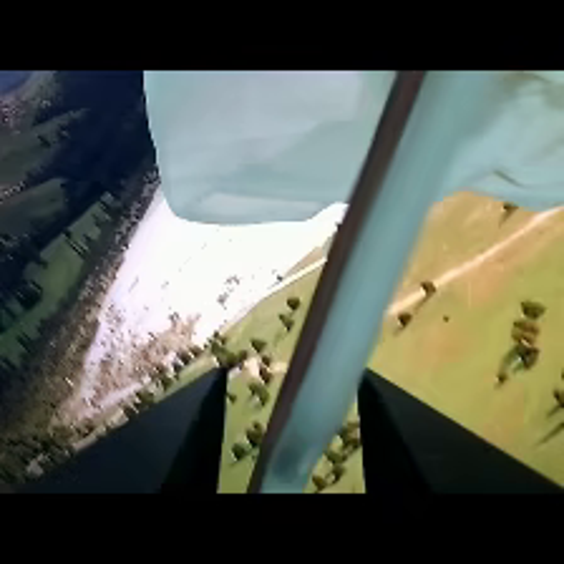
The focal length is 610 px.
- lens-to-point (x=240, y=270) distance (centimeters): 41
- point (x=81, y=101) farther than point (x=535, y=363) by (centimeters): 8
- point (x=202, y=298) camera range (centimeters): 42
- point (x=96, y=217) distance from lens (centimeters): 44
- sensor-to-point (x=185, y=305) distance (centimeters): 42
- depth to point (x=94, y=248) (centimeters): 44
